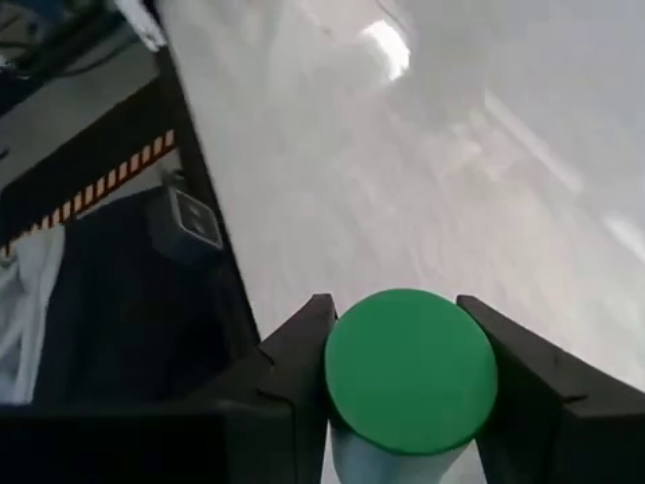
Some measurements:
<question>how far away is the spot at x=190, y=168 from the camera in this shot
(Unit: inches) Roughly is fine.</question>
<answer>16 inches.</answer>
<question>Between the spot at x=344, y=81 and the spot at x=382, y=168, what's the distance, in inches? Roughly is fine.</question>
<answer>4 inches.</answer>
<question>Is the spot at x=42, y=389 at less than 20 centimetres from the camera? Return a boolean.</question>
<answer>False</answer>
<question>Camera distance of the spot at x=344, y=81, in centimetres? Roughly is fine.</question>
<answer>38 centimetres.</answer>
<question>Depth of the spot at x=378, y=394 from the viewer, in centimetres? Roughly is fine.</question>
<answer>7 centimetres.</answer>
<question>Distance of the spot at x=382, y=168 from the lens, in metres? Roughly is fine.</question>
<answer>0.32 metres.</answer>
